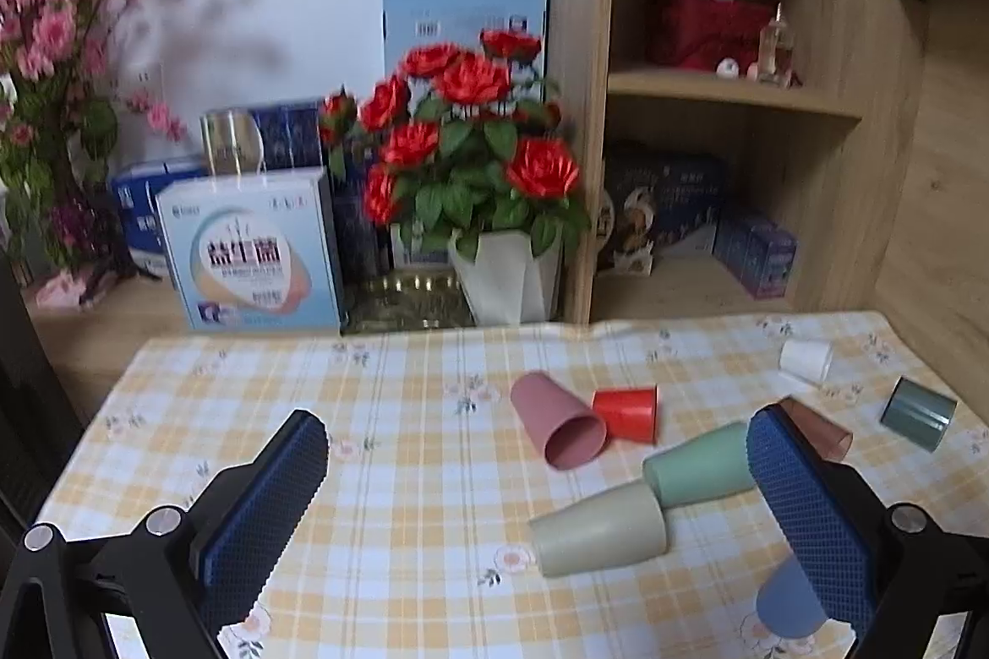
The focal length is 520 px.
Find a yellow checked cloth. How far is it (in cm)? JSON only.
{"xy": [408, 606], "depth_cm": 35.4}
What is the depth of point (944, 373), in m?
0.61
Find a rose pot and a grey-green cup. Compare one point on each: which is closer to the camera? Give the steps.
Rose pot: pixel (511, 289), depth ≈ 69.7 cm
Grey-green cup: pixel (708, 468), depth ≈ 43.8 cm
Compare the depths: 43.8 < 69.7
Closer: grey-green cup
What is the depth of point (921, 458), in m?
0.48
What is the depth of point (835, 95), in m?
0.70
